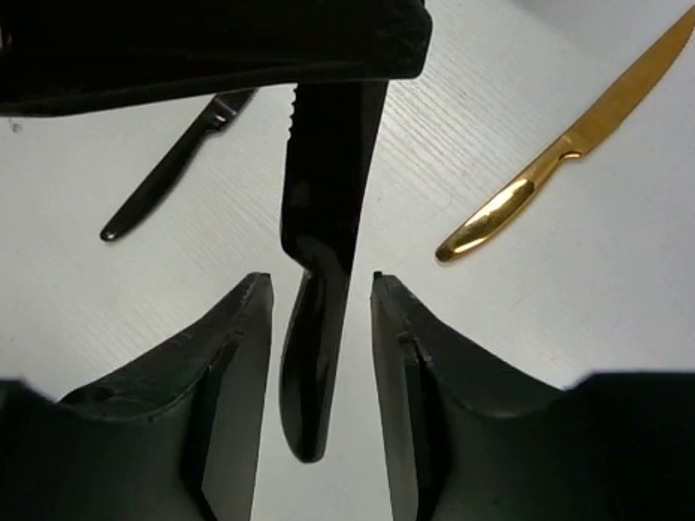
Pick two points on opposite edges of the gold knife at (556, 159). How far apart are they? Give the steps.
Real span ~ 19.6 cm
Edges: (449, 261), (691, 32)
Span in pixels = sqrt((691 - 449)**2 + (261 - 32)**2) = 333 px
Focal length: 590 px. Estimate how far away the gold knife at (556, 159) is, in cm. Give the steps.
Depth = focal length * real span / span in pixels = 590 * 19.6 / 333 = 34.7 cm
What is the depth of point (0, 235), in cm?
39.2
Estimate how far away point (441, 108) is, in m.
0.36
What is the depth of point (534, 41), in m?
0.36
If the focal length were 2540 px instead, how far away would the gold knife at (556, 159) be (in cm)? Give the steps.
Depth = focal length * real span / span in pixels = 2540 * 19.6 / 333 = 149.5 cm
